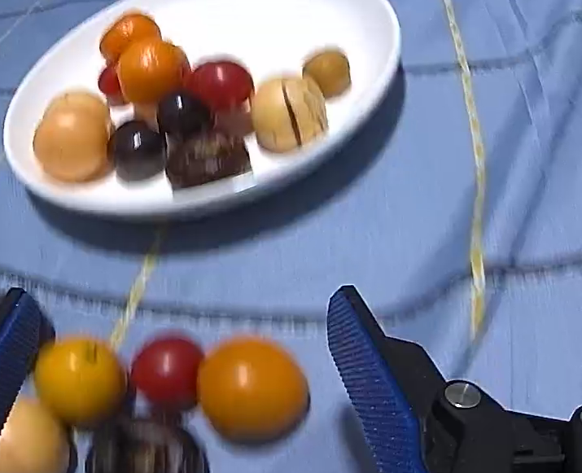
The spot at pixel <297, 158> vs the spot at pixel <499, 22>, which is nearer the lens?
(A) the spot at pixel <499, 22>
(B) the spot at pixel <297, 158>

B

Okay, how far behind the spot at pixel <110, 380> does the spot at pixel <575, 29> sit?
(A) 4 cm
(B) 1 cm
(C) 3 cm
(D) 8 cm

D

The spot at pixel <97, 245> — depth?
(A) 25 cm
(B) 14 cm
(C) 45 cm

A

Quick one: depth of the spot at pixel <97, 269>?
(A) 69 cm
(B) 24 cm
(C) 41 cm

B

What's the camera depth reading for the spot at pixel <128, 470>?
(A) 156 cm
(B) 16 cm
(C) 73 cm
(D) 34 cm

B

